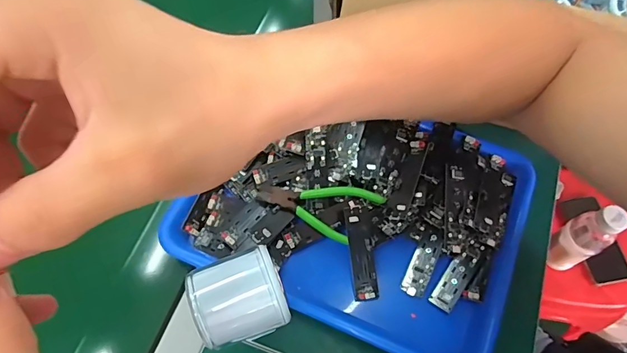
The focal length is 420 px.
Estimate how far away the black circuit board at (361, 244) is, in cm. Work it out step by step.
Edges: (355, 202), (368, 301)
Actual span across the view ≈ 9.8 cm
Apparent span = sqrt((368 - 355)^2 + (301 - 202)^2) = 100 px
Distance = focal length * actual span / apparent span = 420 * 9.8 / 100 = 41.2 cm
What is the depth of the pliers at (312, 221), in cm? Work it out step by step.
Edges: (256, 195), (385, 201)
Actual span across the view ≈ 13.1 cm
Apparent span = sqrt((385 - 256)^2 + (201 - 195)^2) = 129 px
Distance = focal length * actual span / apparent span = 420 * 13.1 / 129 = 42.7 cm
